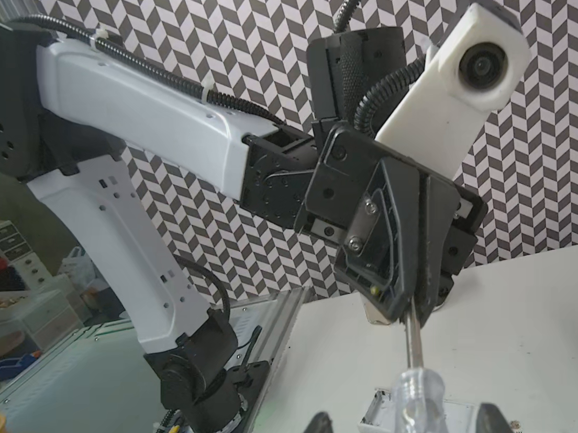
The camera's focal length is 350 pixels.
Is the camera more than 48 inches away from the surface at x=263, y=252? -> No.
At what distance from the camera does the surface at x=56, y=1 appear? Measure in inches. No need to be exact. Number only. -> 28
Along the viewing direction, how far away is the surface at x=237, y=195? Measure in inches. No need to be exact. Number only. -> 12
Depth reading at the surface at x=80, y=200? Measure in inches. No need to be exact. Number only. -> 16
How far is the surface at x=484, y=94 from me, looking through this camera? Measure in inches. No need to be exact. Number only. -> 6
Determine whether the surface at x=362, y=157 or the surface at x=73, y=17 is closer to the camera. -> surface at x=362, y=157
